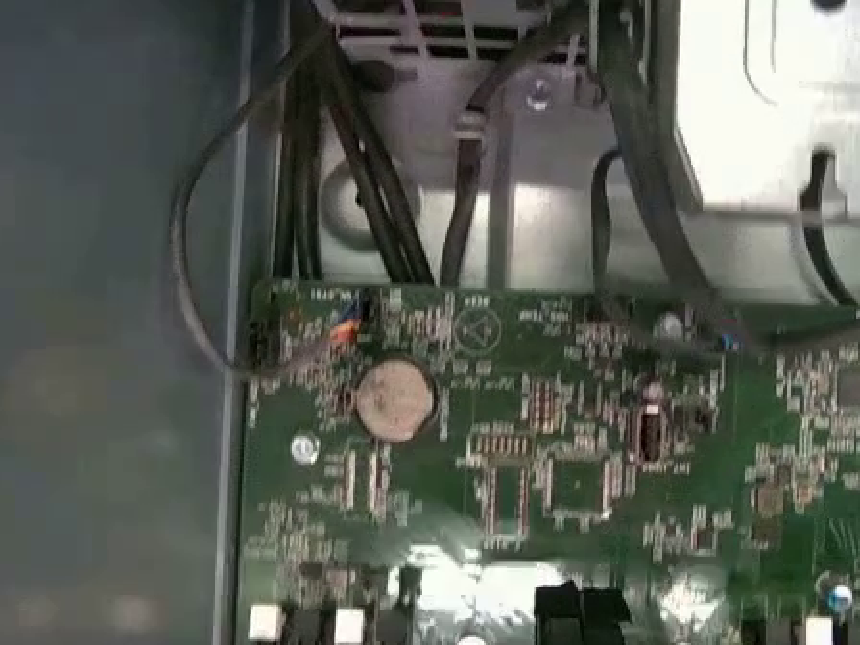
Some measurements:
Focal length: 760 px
The green board at (557,480) stays put; if you carried the round silver battery there, would you move it right or left across the image? Return JSON.
Answer:
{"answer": "right"}
Is the round silver battery narrow enough to fit in a gripper that opens to 1 cm? Return JSON.
Answer:
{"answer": false}
